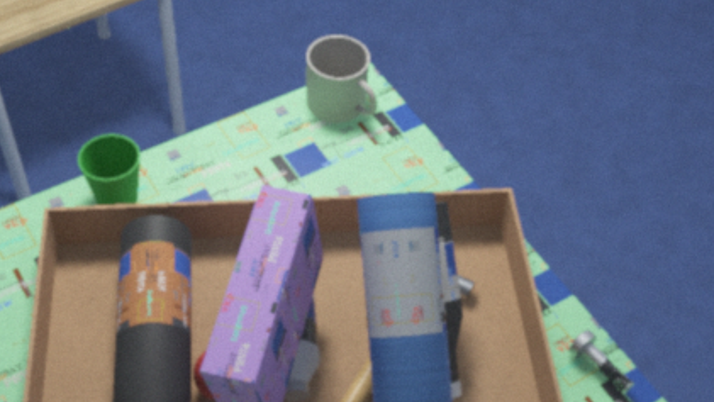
Range to the mug seen at 338,92 in centimetres?
Answer:
148
How much distance separates the camera from the bottle seen at 406,321 in centimetres?
Answer:
112
Which is nearer to us in this shot, the bolt seen at 599,360 or the box seen at 265,307?
Answer:
box
